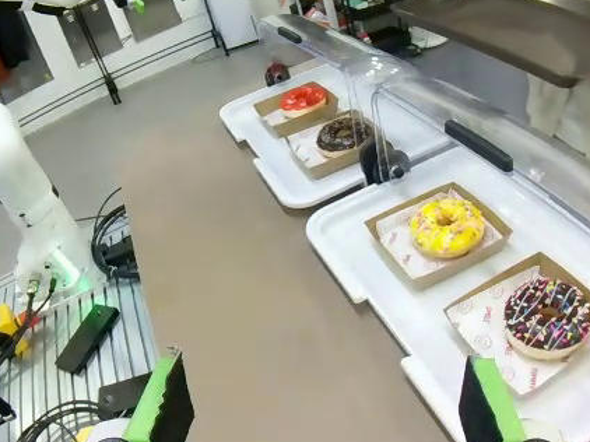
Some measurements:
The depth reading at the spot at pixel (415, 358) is 48.5 centimeters.
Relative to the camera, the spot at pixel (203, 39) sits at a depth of 426.1 centimeters.
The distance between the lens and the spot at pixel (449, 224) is 62.8 centimeters.
